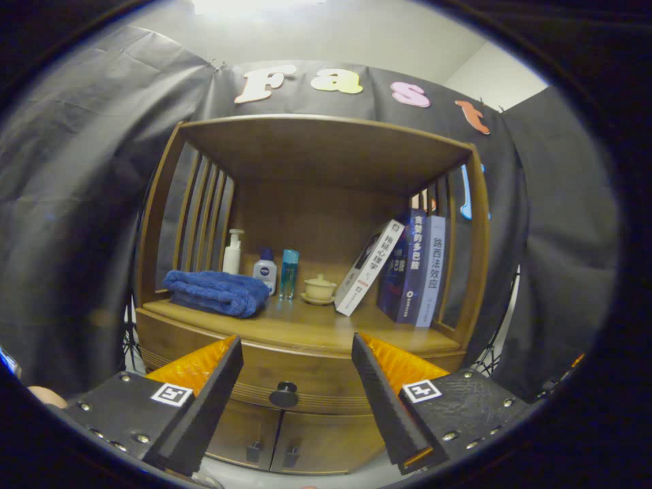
dist the round dark drawer knob seen at column 284, row 395 to point column 432, row 231: 0.404 metres
point column 324, row 341 to point column 216, row 360 straight line: 0.225 metres
estimated depth of the round dark drawer knob seen at column 284, row 395: 0.203 metres
distance from camera to point column 322, row 301: 0.510 metres
Euclidean point column 322, row 301–point column 229, row 111: 0.961 metres
sensor-to-point column 229, row 111 distance: 0.743 metres
depth order point column 435, row 233 vs point column 216, row 360 - farther: Point column 435, row 233
